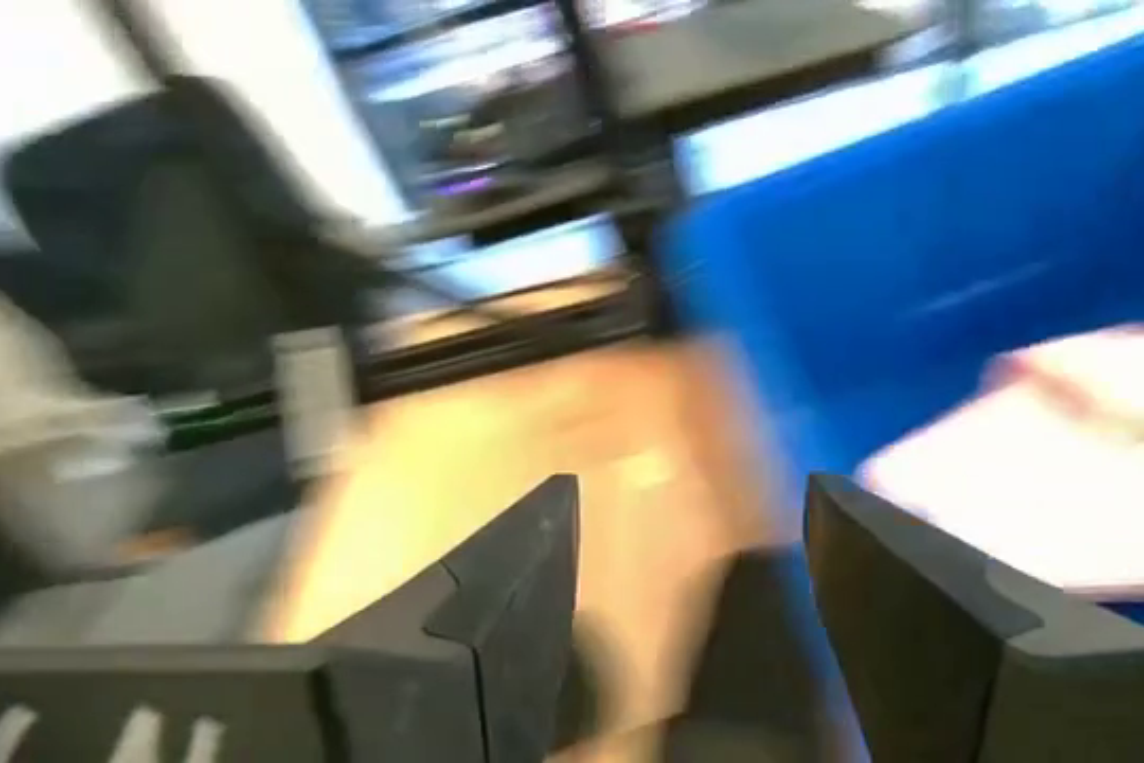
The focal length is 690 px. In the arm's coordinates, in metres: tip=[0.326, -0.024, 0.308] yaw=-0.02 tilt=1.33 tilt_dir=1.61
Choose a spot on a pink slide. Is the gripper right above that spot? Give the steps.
Pink slide: at (1111, 469)
Where the gripper would land: below the image
Error right in the image ~ 0.216 m
Error up in the image ~ 0.224 m
Image right, in the arm's axes = (cos(yaw), sin(yaw)) = (cos(-0.02), sin(-0.02)) = (1.000, -0.020)
Image up, in the arm's axes = (-sin(yaw), cos(yaw)) = (0.020, 1.000)
Move = error right * image right + error up * image up = 0.216 * (1.000, -0.020) + 0.224 * (0.020, 1.000) = (0.220, 0.220) m
Target = tip + move = (0.326, -0.024) + (0.220, 0.220) = (0.546, 0.196) m
Length of the move = sqrt(0.220**2 + 0.220**2) = 0.311 m
Lined up (within 0.02 m)? 0.311 >= 0.02, so no
